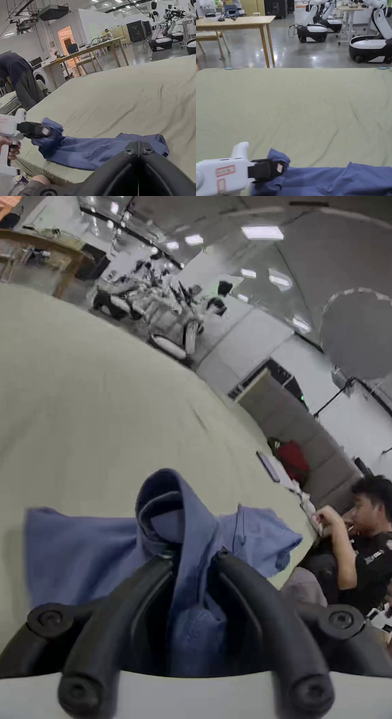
[request] Which is the more faraway one, the surface at (166, 54) or the shirt at (91, 151)?
[reply] The surface at (166, 54) is further away.
[request] Who's farther from the camera here, the surface at (49, 8) or the surface at (59, 36)?
[reply] The surface at (59, 36) is the farther one.
[request] Please determine how far apart the surface at (123, 11) and the shirt at (91, 151) are.
[reply] Roughly 8.90 m.
